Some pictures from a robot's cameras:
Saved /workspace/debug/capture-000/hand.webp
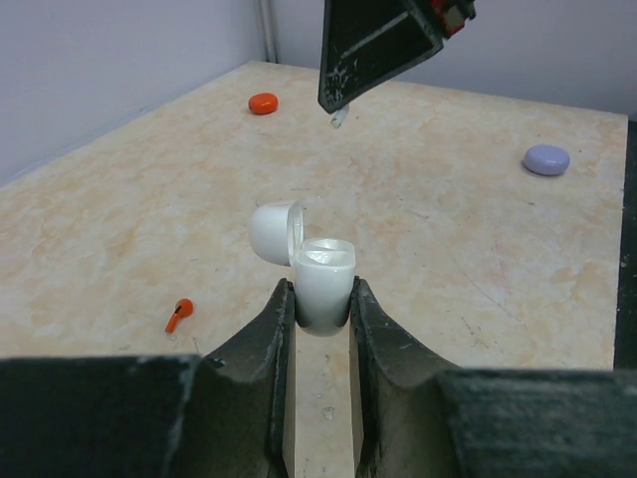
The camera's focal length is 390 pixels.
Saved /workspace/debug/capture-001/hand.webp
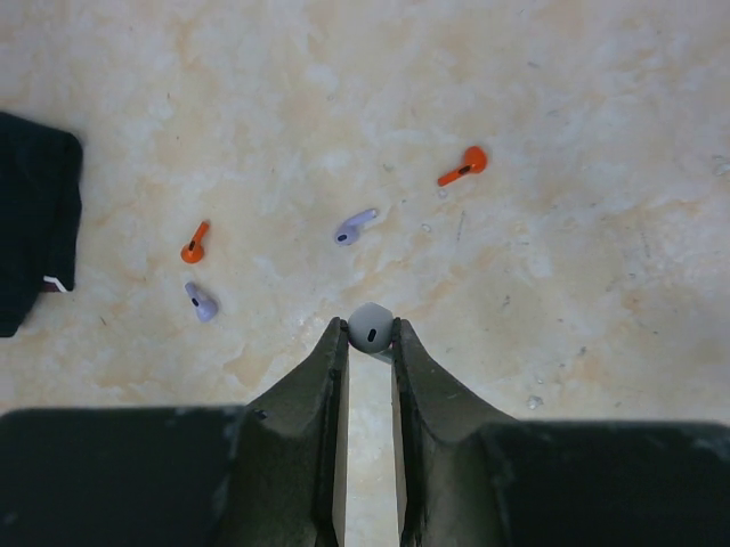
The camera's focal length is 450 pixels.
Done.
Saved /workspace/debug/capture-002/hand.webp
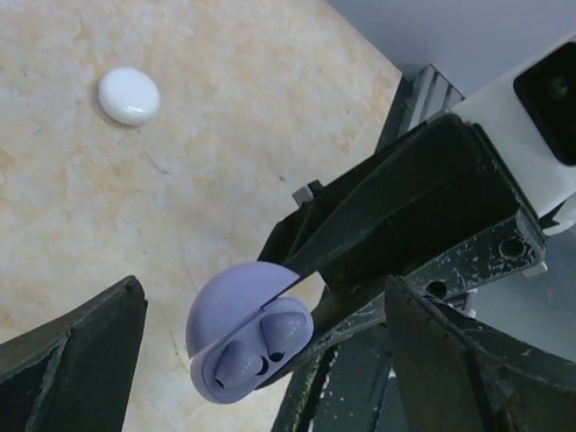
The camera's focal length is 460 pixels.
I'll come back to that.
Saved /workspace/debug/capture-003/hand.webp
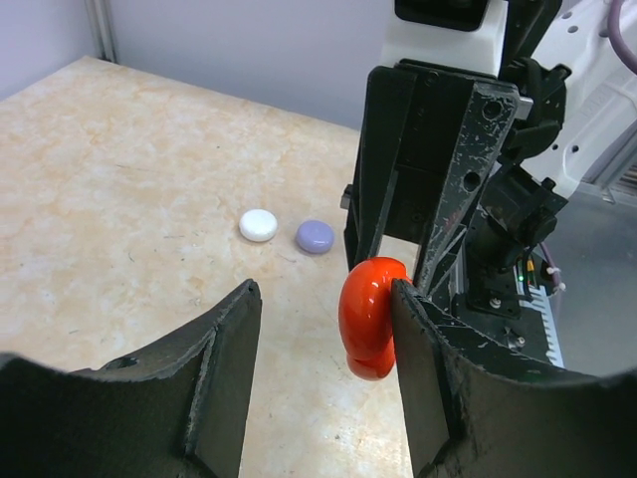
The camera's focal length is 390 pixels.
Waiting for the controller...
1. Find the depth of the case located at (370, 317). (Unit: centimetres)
roughly 14.6 centimetres
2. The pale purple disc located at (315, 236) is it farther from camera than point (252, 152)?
no
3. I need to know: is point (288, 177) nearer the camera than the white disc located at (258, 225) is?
no
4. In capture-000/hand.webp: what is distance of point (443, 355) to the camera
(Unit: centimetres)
roughly 29.5 centimetres
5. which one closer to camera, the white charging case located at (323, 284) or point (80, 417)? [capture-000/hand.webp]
point (80, 417)
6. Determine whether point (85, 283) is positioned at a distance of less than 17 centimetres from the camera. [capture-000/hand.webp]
no
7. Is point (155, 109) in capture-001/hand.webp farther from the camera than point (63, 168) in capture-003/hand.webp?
no
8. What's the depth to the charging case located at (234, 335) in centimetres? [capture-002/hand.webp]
roughly 14.6 centimetres
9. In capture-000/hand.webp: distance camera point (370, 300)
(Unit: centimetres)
roughly 12.1 centimetres
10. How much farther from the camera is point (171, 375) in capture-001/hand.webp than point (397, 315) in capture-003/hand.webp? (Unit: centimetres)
21.9 centimetres
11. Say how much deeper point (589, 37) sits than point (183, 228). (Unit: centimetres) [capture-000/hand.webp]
roughly 14.4 centimetres
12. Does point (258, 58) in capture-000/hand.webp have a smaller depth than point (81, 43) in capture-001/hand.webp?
no
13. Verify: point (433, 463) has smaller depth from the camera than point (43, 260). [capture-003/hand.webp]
yes
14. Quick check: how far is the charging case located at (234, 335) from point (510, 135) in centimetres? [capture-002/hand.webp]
roughly 13.4 centimetres
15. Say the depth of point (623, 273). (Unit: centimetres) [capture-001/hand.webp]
roughly 26.0 centimetres
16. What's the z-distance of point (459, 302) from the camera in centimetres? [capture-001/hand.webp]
roughly 28.6 centimetres
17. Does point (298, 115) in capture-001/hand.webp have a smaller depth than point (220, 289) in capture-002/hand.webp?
no
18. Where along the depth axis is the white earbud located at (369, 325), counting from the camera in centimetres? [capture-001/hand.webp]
roughly 13.9 centimetres
